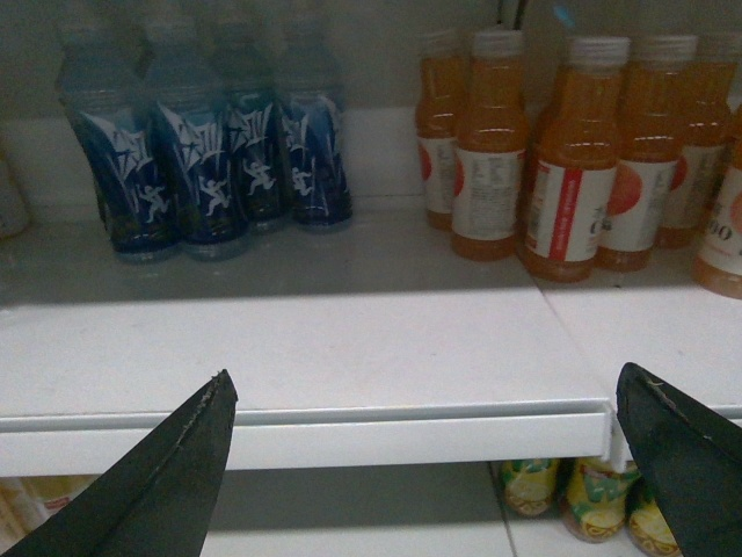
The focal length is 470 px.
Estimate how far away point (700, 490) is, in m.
0.08
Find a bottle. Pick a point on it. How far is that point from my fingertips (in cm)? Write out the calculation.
Where the fingertips would meet: at (423, 396), depth ≈ 10.0 cm
Bottle: at (650, 124), depth ≈ 37.8 cm
Forward = object depth − fingertip depth = 37.8 − 10.0 = 27.8 cm
Right of the fingertips ≈ 21.0 cm
Down from the fingertips ≈ -15.9 cm
Total distance = √(forward² + right² + down²) = √(27.8² + 21.0² + (-15.9)²) = 38.3 cm
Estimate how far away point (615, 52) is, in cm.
33.6
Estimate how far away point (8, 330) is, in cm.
36.8
